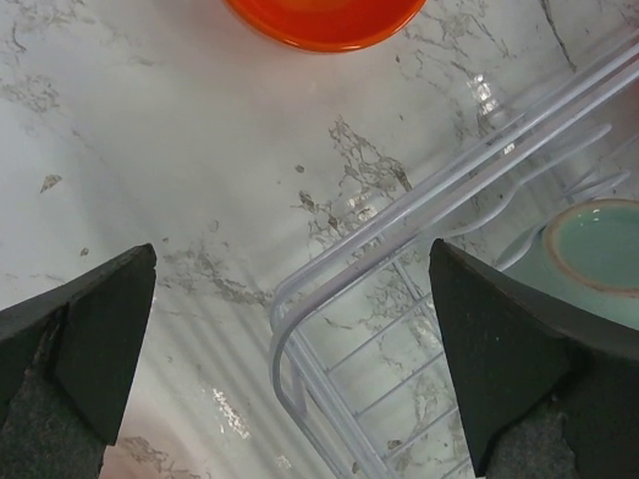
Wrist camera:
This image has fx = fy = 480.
Q1. Is there more horizontal room between the pale green bowl at pixel (605, 258) and the right edge of the photo than between it and the left edge?
A1. no

Q2. If the hand sits mid-frame, which side of it, right or left, has more room to spare because of the pale green bowl at pixel (605, 258)?
A2. left

